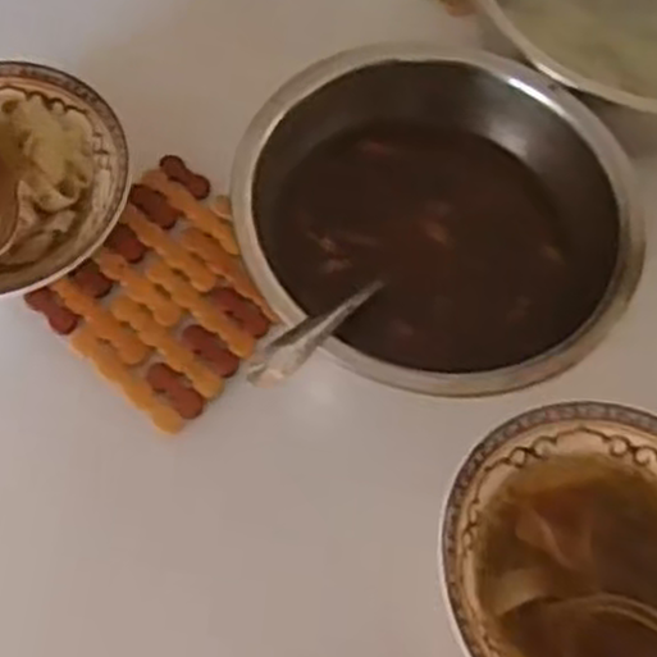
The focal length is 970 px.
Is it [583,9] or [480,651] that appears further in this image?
[583,9]

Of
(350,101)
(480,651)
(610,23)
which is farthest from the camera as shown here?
(610,23)

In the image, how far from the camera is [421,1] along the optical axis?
76.1cm

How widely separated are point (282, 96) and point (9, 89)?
0.649 feet

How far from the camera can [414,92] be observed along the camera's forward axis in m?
0.603

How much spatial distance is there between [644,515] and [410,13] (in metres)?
0.408

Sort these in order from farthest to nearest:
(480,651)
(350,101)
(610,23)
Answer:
(610,23)
(350,101)
(480,651)

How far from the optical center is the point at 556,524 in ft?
1.896

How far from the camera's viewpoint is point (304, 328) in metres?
0.524

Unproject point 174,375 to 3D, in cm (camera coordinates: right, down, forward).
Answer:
(-9.7, 2.9, 60.9)

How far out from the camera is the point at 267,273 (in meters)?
0.540

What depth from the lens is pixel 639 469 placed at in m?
0.587

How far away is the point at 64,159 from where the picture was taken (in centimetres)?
62.9

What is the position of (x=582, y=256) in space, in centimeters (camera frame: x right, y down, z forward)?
(15.7, -4.7, 62.6)

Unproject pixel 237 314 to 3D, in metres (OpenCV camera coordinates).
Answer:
(-0.059, -0.010, 0.626)

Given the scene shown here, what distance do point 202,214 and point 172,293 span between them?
2.53 inches

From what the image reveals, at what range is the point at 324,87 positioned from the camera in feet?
1.938

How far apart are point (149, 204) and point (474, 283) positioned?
0.733ft

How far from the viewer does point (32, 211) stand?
620 mm

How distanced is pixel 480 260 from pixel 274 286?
159mm

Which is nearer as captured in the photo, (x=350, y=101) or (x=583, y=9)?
(x=350, y=101)

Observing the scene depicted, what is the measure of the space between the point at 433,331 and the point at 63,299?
236 mm
